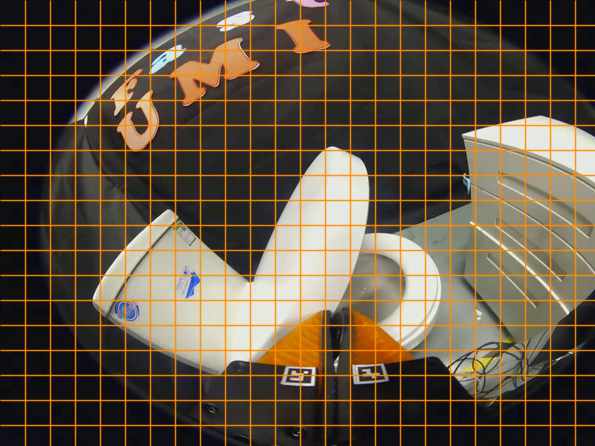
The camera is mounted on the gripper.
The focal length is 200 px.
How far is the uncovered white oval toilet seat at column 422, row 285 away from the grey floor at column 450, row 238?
Estimated: 77.9 centimeters.
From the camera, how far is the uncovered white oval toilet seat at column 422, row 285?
It's 28.5 centimeters away.
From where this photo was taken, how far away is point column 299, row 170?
The depth is 96.4 centimeters.
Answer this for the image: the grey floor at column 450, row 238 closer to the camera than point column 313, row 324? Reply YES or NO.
NO.
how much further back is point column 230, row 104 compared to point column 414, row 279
45.5 centimeters more distance.
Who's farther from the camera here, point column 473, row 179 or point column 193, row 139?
Point column 193, row 139 is more distant.
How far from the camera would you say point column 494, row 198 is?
Its depth is about 27.2 centimeters.
